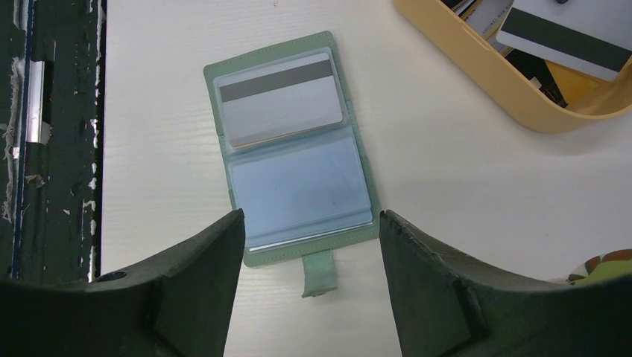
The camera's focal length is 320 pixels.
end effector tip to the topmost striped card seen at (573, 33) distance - 8.3 inches
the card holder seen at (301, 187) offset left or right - 0.3 inches to the left
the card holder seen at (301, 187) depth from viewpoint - 9.1 inches
